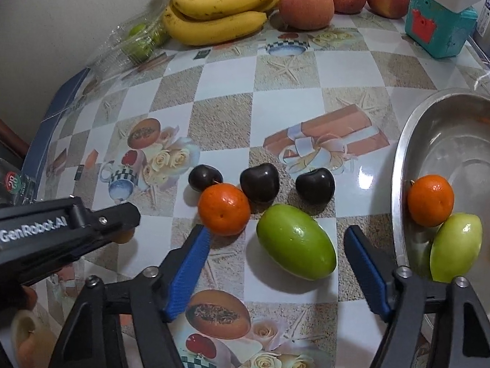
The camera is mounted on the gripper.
1. Which is nearer to us in this shot, the steel bowl or the green fruit at pixel x=293, y=238?
The green fruit
2. Hey, how wide's the green fruit at pixel x=293, y=238?
1.3 in
3. Can you measure the green fruit at pixel x=293, y=238 to the steel bowl at pixel x=461, y=136?
7.3 in
